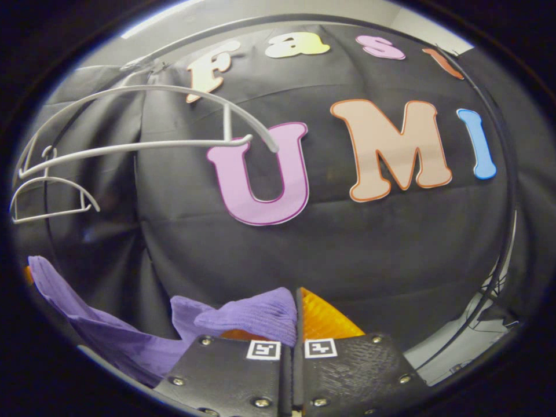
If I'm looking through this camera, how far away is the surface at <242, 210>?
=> 51.2 centimeters.
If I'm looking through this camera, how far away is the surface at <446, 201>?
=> 36.5 centimeters.
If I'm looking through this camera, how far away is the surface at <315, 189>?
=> 45.8 centimeters.
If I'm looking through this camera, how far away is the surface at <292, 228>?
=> 48.3 centimeters.
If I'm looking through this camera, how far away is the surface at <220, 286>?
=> 52.8 centimeters.
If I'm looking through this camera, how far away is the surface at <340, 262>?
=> 45.8 centimeters.
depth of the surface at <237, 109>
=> The surface at <237, 109> sits about 18.2 centimeters away.
